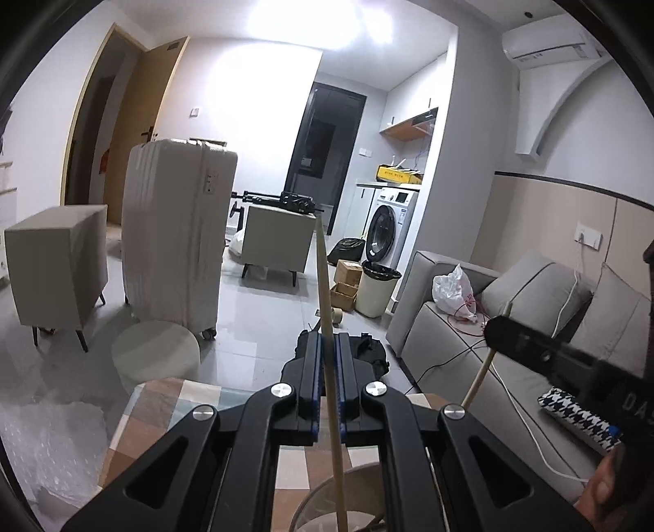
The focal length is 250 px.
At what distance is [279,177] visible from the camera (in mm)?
2467

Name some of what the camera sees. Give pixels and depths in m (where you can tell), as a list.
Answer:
- grey sofa (470, 327): 0.798 m
- white plastic bag (454, 293): 0.866 m
- long pale wooden chopstick (322, 282)
- clear glass container (323, 495)
- white suitcase (176, 233): 0.647 m

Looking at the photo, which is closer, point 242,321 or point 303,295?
point 242,321

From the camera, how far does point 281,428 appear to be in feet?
0.21

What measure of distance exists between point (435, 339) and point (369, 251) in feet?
4.09

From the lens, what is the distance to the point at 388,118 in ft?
8.76

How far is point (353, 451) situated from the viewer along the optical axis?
298 millimetres

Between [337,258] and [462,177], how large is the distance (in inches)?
49.80

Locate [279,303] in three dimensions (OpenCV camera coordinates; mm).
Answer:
(-272, 139, 1427)

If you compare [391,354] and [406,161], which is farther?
[406,161]

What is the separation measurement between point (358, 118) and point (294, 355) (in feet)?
10.15

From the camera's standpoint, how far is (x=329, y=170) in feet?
10.47

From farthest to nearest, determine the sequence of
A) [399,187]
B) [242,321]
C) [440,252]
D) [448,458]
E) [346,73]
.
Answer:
[346,73], [399,187], [440,252], [242,321], [448,458]

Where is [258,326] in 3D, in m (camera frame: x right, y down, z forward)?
(-0.328, 0.226, 1.155)

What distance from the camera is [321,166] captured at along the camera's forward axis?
314.7cm

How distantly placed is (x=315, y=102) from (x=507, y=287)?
3.09m

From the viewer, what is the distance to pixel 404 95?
7.440 feet

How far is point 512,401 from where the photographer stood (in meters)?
0.46
